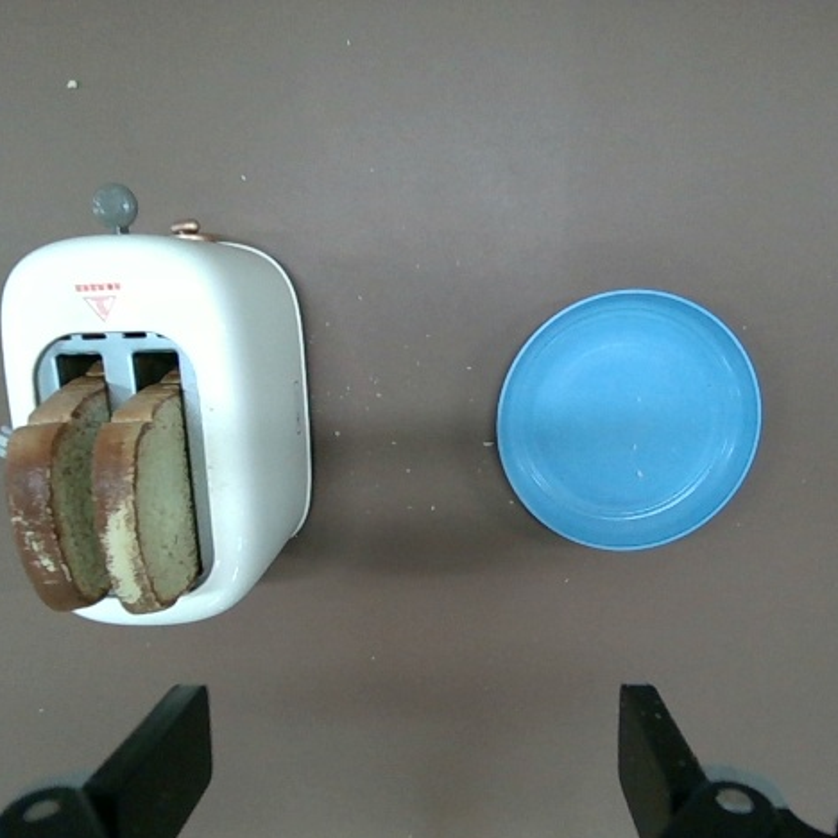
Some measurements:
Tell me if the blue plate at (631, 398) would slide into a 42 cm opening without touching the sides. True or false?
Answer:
True.
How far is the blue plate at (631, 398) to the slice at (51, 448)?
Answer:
Around 38.7 cm.
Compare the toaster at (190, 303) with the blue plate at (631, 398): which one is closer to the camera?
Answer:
The toaster.
